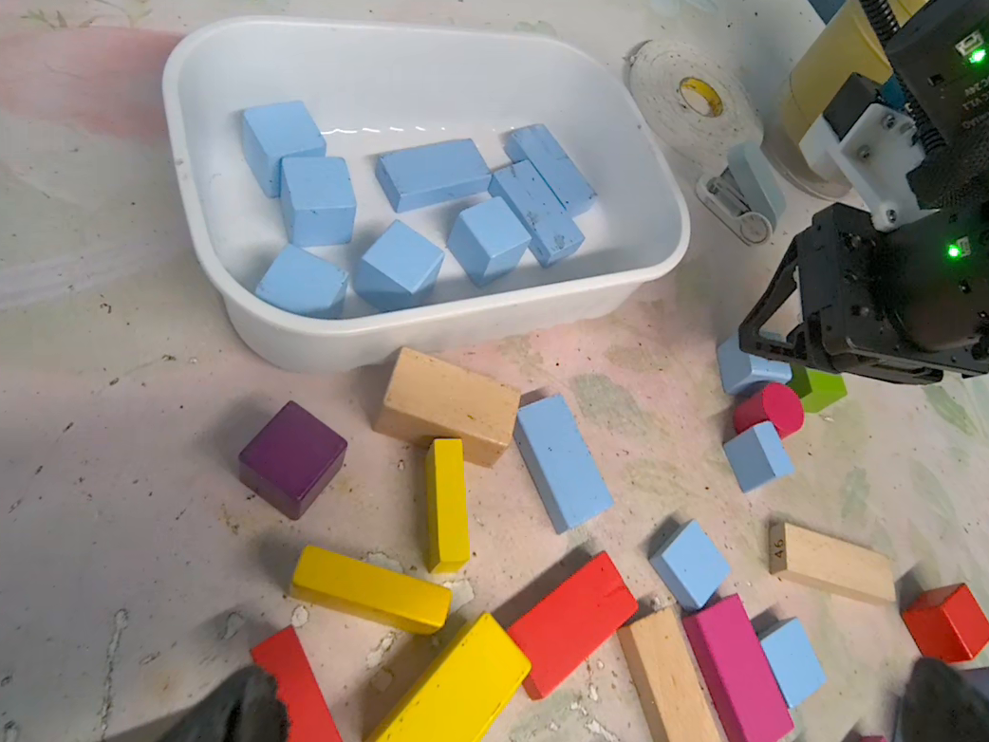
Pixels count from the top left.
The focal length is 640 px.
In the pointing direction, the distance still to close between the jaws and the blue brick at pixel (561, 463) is 18 centimeters.
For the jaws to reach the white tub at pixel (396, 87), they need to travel 11 centimeters left, 3 centimeters up and 31 centimeters forward.
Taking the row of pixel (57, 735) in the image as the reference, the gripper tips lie above it.
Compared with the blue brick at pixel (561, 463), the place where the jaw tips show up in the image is lower.
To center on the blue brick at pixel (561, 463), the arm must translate left.
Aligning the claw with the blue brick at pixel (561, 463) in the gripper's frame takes 1 centimeter left and 12 centimeters down.
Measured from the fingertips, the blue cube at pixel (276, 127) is 30 centimeters away.
